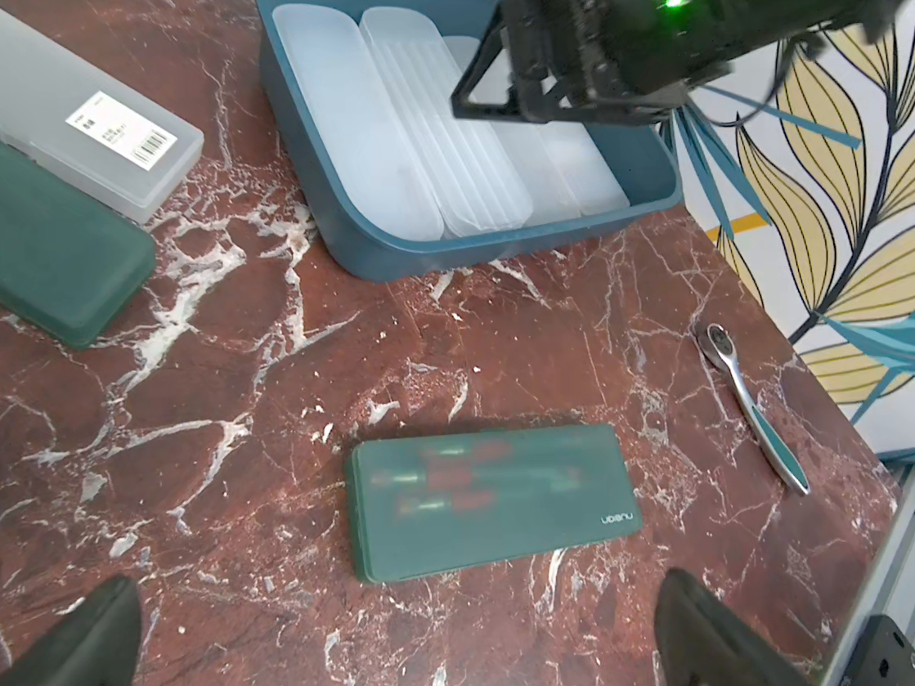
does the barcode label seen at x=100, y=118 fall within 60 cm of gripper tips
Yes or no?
yes
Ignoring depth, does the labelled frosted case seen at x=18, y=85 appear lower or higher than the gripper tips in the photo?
higher
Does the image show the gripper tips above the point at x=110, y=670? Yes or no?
yes
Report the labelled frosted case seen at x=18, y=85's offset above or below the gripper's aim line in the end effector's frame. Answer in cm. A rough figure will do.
up 4 cm
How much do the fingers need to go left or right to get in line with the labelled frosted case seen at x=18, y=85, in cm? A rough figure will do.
left 23 cm
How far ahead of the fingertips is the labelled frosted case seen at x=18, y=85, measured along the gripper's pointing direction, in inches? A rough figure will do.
11 in
